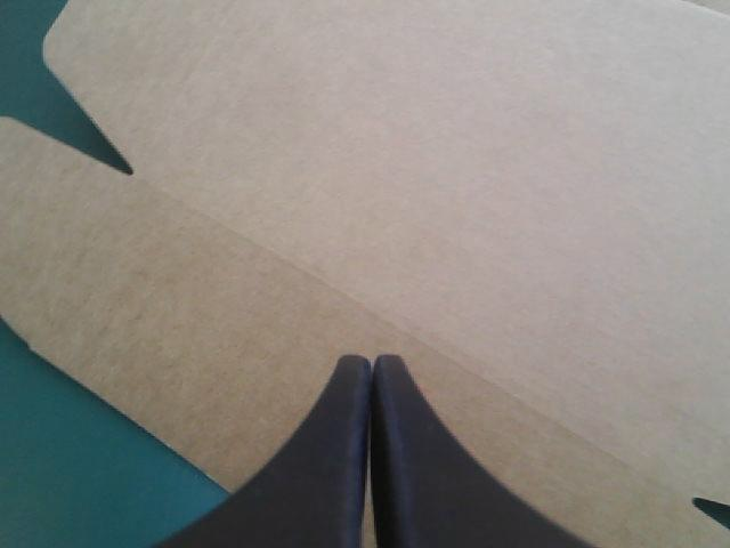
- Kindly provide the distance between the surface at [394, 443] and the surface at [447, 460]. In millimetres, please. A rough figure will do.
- about 9 mm
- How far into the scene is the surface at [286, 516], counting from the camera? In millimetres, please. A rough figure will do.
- about 65 mm
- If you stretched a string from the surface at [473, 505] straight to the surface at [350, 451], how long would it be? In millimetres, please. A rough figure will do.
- about 20 mm
